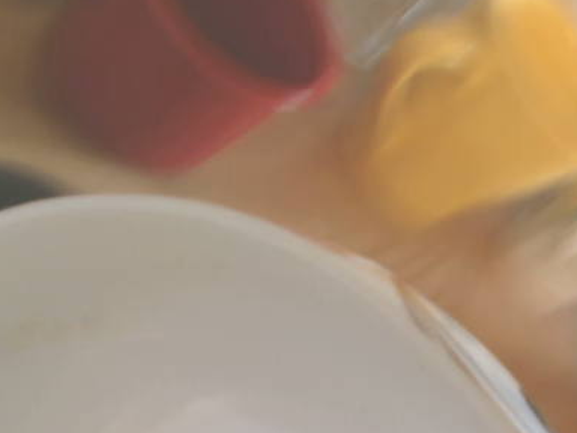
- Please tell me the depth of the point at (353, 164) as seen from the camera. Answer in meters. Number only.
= 0.441
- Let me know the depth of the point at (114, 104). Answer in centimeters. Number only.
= 31.4
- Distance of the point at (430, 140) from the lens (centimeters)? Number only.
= 40.1
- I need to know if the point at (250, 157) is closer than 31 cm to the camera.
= no
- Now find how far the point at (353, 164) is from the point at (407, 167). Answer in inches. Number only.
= 1.3
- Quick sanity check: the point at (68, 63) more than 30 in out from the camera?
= no
